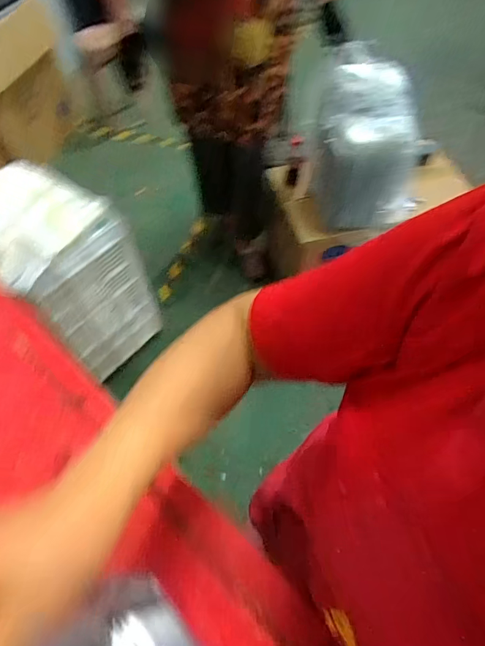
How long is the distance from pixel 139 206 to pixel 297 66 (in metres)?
1.44

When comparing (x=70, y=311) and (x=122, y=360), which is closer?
(x=70, y=311)

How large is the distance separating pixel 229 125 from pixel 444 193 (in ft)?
2.64

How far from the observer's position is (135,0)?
1927 millimetres

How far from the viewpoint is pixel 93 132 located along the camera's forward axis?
225.3 cm

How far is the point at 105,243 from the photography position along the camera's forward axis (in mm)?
1247

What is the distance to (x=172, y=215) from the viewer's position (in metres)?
2.51

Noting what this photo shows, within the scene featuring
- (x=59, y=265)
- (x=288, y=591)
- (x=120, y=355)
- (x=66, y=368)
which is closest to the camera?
(x=288, y=591)

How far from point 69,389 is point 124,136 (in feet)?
7.17

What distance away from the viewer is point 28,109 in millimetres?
1954

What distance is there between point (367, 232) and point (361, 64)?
1.572ft

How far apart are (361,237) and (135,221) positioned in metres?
1.54

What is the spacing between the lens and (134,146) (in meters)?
2.33

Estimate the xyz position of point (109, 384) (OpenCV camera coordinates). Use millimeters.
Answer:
(-535, 247, 1569)

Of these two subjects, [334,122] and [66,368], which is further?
[334,122]

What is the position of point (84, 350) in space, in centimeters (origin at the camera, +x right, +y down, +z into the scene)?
(-58.8, 10.1, 144.8)

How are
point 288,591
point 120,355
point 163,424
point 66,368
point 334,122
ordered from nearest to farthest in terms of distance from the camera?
point 163,424 < point 288,591 < point 66,368 < point 334,122 < point 120,355

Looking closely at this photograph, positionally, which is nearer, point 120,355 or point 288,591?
point 288,591

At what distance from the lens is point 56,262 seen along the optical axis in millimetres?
1144

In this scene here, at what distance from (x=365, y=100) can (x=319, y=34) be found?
0.23 m

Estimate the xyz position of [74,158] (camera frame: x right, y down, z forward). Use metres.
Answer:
(-0.996, -0.974, 2.312)

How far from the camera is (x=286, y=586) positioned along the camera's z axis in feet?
1.30

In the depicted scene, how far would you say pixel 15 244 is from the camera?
1090 millimetres
